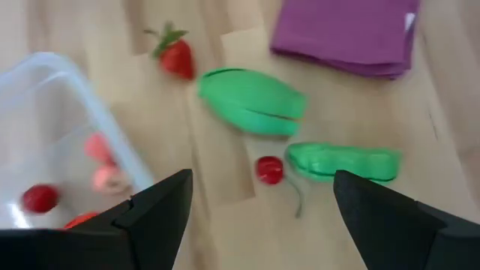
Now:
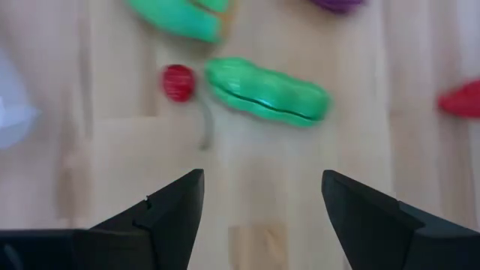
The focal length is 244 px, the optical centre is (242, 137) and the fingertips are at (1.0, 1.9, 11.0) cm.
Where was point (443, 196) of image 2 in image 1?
out of view
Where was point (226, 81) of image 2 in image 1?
[310, 164]
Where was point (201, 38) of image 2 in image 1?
[282, 134]
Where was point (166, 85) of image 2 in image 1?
[260, 173]
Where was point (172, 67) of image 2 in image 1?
[262, 158]
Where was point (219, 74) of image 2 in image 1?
[302, 160]
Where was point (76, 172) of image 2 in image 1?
[204, 250]
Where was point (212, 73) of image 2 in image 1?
[296, 158]
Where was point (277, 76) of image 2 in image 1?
[349, 151]
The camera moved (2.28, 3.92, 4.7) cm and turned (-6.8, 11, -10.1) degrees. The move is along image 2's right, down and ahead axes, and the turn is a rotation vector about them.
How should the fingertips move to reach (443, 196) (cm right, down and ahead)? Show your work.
Match in image 1: out of view, so can't triangulate
Depth by eye ≈ 20.4 cm
Right of the camera ≈ 17.1 cm
Down from the camera ≈ 5.1 cm
Offset = (right, down, depth) − fingertips = (17.1, 5.1, 20.4) − (1.0, 1.9, 11.0) = (16.1, 3.2, 9.4) cm
Would the fingertips close on that exact spot? no
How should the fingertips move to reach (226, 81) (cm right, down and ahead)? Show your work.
Match in image 1: (310, 164)
Lens distortion: small
With the camera's turn undone = (310, 164) rotated by (6.8, -11, 10.1) degrees = (258, 142)
Parallax in y = 142 − 81 = 61 px
Pixels from centre = 142 − 137 = 5 px
Depth = (focal length × move down − pixels from centre × move ahead) / parallax = (244 × 3.92 − 5 × 4.7) / 61 = (956.48 − 23.5) / 61 = 932.98 / 61 = 15.3 cm
Right of the camera = (x − centre x) × depth / focal length = (226 − 242) × 15.3 / 244 = -1.0 cm
Down from the camera = (y − centre y) × depth / focal length = (81 − 137) × 15.3 / 244 = -3.5 cm
Offset = (right, down, depth) − fingertips = (-1.0, -3.5, 15.3) − (1.0, 1.9, 11.0) = (-2.0, -5.4, 4.3) cm
Would the fingertips close on that exact spot? no
